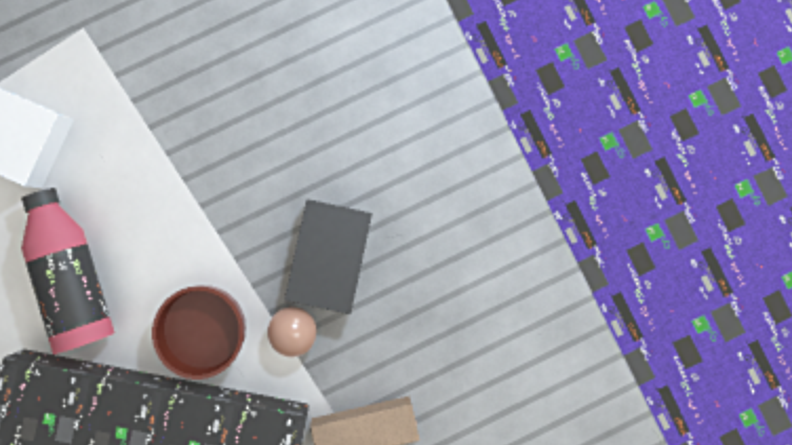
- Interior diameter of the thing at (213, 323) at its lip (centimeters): 7.1
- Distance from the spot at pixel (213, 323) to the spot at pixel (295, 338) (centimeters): 8.4
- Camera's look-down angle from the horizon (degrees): 87
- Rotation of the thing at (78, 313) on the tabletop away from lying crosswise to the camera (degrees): 72
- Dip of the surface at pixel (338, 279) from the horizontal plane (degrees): 0
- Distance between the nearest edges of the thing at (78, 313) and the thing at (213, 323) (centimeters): 3.5
